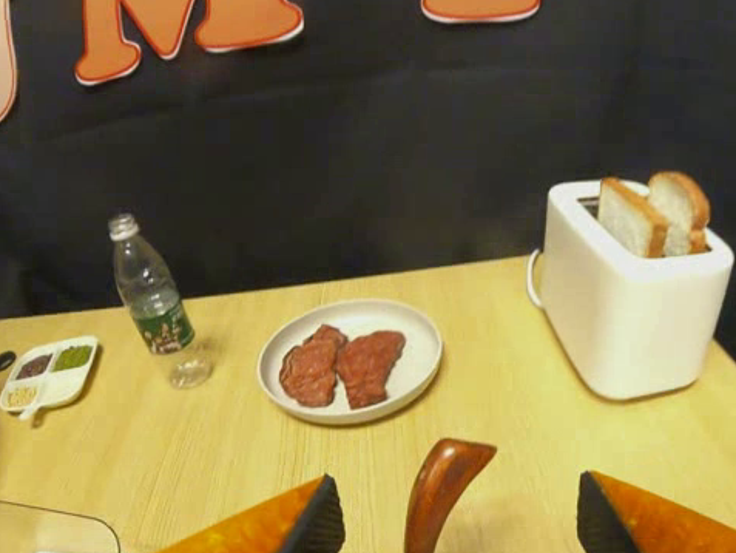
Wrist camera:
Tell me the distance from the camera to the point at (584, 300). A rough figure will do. 43 cm
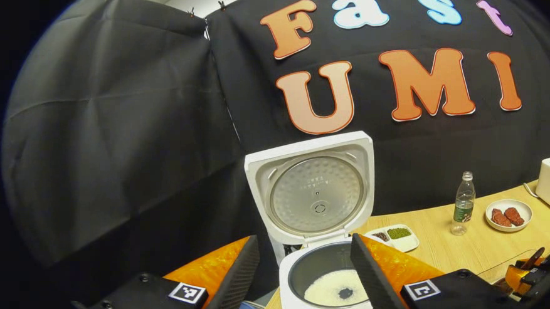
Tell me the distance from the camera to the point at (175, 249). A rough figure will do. 54 cm
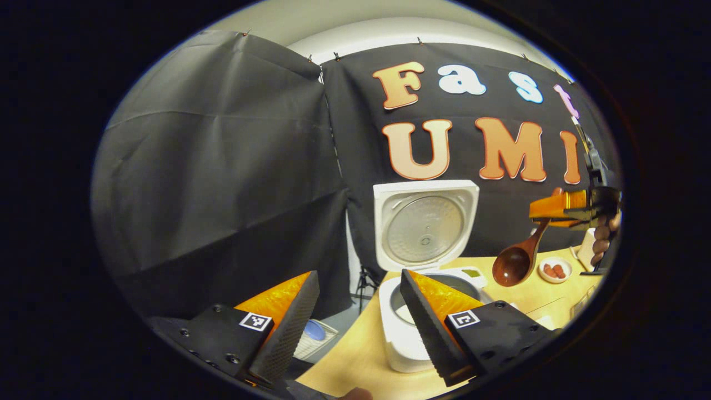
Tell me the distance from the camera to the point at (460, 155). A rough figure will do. 65 cm
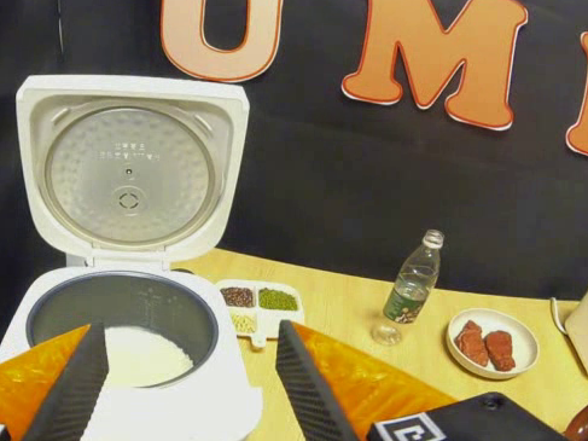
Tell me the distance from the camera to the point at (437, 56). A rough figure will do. 64 cm
